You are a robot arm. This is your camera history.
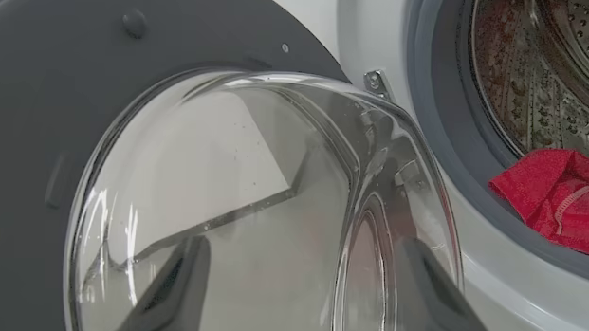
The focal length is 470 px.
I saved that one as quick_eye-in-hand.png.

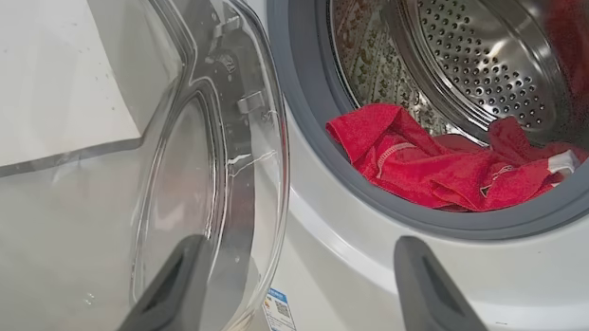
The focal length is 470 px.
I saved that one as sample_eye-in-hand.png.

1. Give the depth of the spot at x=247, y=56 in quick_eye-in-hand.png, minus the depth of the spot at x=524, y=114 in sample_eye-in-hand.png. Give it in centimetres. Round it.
-34 cm
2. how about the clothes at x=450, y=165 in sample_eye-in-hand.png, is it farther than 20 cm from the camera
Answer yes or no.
Yes
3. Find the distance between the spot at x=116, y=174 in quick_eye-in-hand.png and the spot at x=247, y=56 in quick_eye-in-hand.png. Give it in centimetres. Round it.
13 cm
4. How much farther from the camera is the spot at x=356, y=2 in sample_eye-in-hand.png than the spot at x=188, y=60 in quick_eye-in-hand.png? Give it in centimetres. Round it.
35 cm
